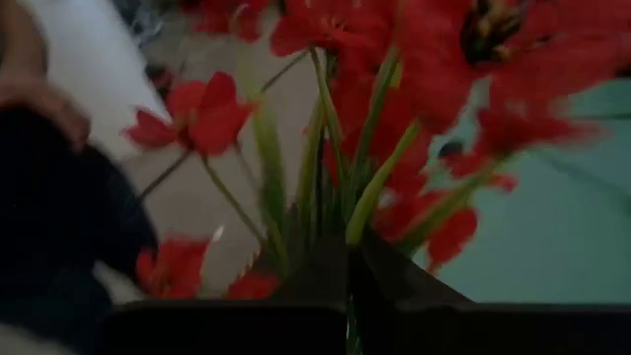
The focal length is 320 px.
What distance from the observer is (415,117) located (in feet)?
0.354

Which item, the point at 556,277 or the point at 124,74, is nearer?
the point at 556,277

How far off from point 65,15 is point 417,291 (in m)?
2.504

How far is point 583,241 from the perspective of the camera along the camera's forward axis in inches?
15.56

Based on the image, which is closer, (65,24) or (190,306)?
(190,306)

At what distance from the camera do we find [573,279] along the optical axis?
365 mm

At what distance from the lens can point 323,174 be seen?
0.118 metres

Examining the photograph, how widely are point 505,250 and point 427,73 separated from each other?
0.384 m

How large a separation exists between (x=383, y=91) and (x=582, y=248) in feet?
1.392

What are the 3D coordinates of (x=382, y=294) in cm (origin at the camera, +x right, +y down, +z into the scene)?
(1.3, 2.3, 6.4)

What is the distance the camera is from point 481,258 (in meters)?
0.405

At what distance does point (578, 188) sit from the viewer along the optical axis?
1.482 feet

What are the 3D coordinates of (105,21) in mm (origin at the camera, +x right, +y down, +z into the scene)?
(-1369, -1016, 2054)

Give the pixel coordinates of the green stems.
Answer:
(370, 192)

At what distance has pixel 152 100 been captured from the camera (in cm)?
246.2

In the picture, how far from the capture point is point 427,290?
0.203 ft

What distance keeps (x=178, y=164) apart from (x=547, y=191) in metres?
2.152

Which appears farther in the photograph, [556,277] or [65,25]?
[65,25]
